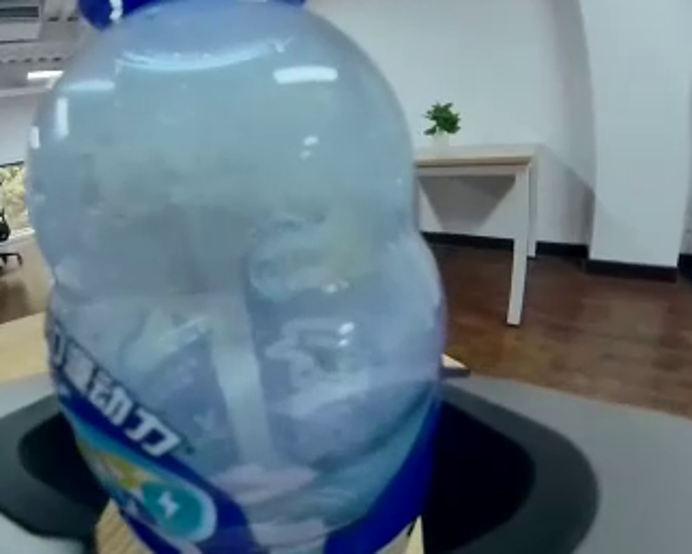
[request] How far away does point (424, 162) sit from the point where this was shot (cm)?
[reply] The depth is 137 centimetres.
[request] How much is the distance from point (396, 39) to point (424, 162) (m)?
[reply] Best guess: 1.45 metres.
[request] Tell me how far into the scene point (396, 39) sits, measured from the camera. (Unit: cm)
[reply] I'd say 209 centimetres.
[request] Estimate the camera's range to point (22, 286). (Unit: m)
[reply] The depth is 2.04 metres.
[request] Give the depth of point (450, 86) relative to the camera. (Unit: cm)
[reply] Around 207 centimetres.
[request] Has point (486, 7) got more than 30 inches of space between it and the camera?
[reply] Yes
